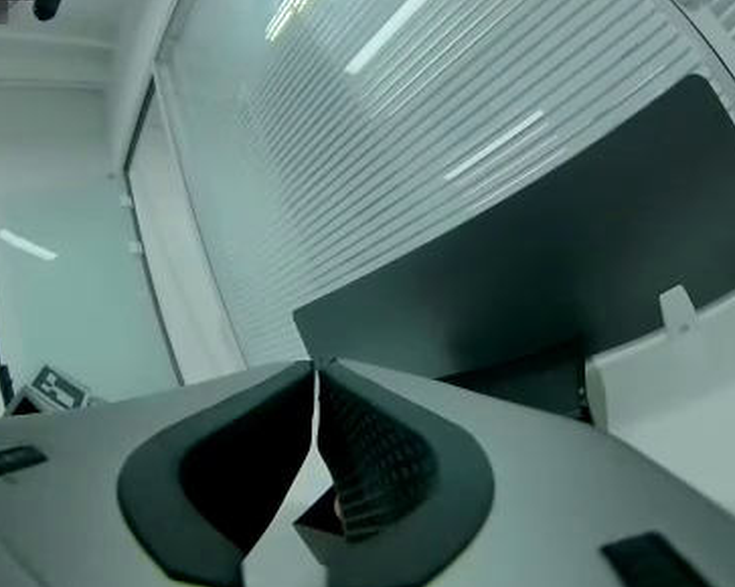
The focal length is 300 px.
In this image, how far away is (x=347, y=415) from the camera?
0.10 m

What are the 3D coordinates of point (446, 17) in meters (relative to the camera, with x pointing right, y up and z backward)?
(0.143, 0.408, -0.344)

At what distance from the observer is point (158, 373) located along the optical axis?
4.742 ft

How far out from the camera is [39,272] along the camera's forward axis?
1.10m

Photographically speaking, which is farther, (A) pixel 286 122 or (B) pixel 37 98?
(B) pixel 37 98

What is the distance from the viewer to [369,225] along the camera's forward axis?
549mm

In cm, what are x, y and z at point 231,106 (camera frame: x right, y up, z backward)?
(-37.6, 51.4, -68.5)

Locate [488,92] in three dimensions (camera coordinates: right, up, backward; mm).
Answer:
(185, 271, -363)

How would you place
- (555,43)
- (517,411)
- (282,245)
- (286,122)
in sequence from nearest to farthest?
1. (517,411)
2. (555,43)
3. (286,122)
4. (282,245)

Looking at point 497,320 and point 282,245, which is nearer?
point 497,320

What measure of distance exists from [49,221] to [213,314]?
50.23 inches

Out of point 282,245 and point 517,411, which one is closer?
point 517,411

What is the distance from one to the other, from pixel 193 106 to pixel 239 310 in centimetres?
73.3

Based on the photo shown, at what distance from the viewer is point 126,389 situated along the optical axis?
1.33 m

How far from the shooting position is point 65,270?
120.1cm

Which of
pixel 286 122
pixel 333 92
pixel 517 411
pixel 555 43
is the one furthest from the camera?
pixel 286 122

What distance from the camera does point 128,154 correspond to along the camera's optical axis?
1372mm

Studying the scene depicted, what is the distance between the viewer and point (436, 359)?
501mm

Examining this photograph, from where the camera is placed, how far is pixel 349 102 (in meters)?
0.49

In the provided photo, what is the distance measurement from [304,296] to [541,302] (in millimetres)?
479

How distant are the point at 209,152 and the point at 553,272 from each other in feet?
3.10

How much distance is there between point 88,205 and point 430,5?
203.7 cm

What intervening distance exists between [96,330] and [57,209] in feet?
2.57
